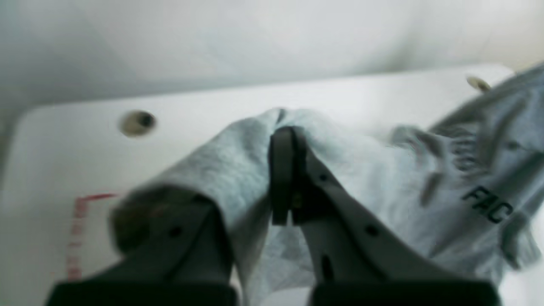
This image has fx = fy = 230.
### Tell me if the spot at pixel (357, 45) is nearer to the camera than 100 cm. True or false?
True

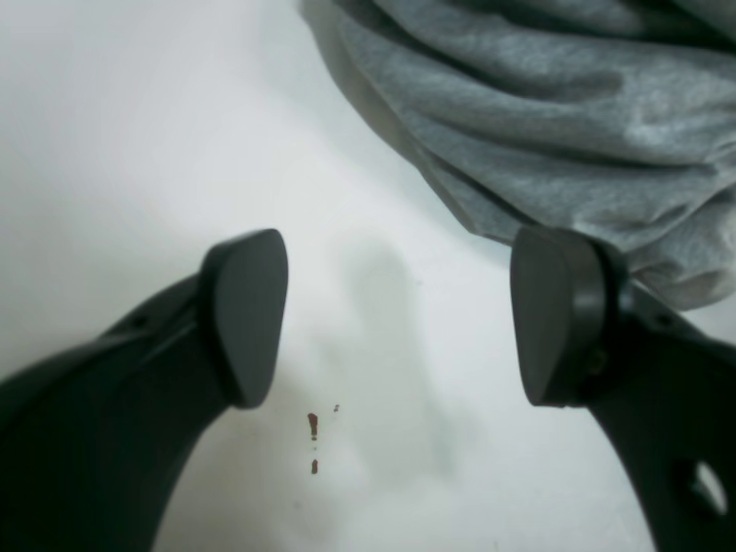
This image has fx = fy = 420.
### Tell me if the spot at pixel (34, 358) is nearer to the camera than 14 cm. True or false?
False

